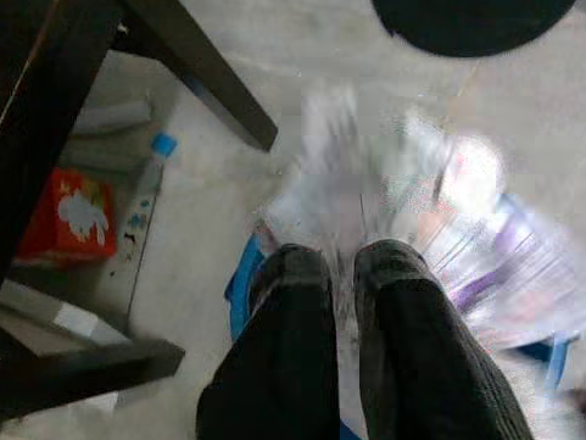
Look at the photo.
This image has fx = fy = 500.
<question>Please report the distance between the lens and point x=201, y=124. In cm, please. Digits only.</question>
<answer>74.9</answer>
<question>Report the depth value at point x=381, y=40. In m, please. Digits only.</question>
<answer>0.692</answer>
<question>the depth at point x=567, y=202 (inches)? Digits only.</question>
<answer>23.8</answer>
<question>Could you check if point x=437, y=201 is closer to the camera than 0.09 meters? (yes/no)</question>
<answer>no</answer>
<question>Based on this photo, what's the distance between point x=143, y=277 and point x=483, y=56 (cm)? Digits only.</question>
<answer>56.3</answer>
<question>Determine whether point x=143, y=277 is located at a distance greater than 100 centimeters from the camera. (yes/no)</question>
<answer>no</answer>
